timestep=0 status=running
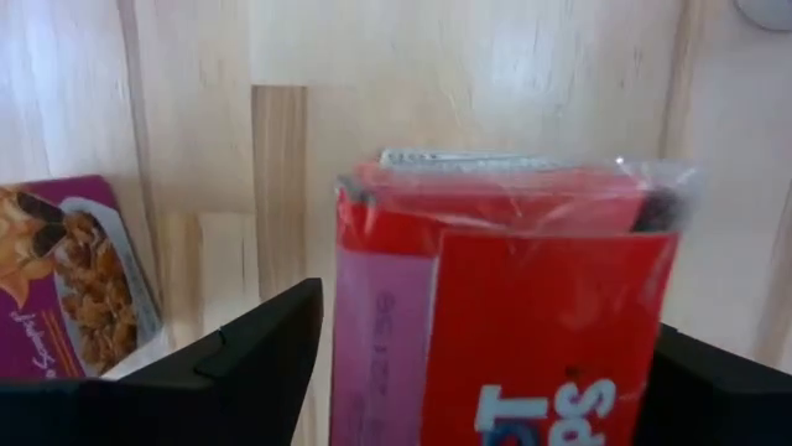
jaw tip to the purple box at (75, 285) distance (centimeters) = 13
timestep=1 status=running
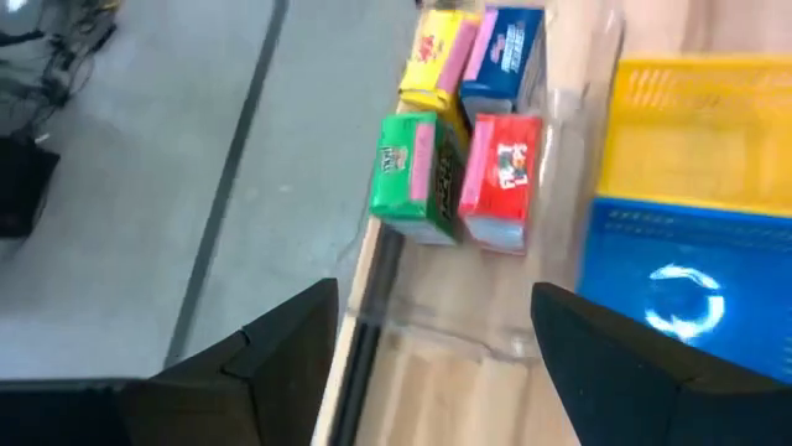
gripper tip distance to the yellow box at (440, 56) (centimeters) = 22
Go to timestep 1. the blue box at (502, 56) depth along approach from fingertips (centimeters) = 19
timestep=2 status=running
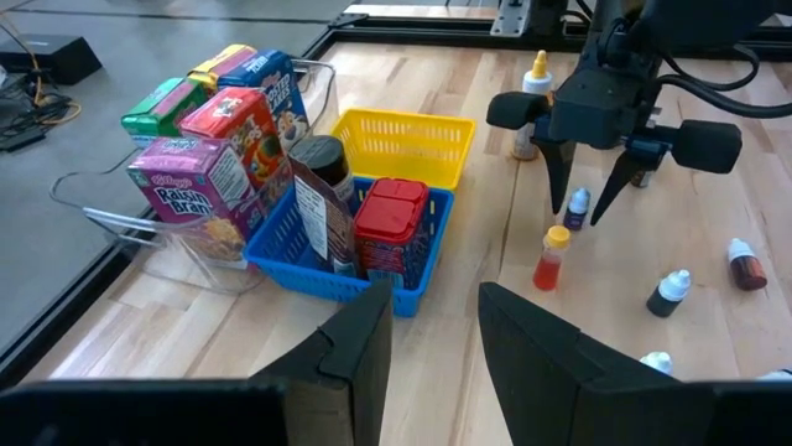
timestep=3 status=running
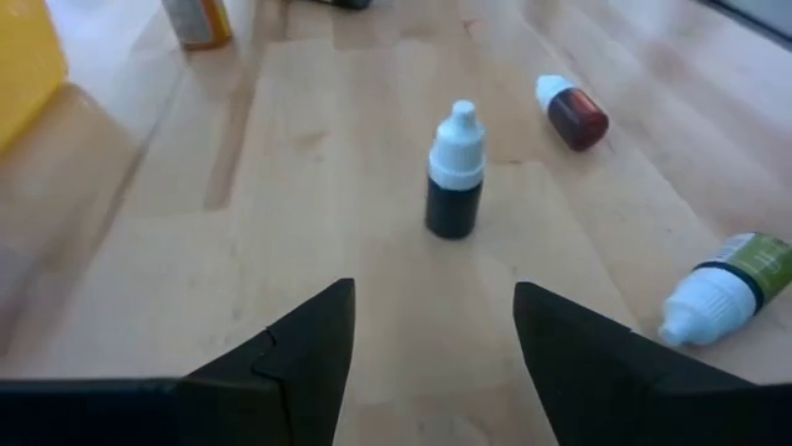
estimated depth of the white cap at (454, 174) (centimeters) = 12
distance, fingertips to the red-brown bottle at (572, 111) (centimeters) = 11
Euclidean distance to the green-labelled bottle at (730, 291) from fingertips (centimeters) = 8
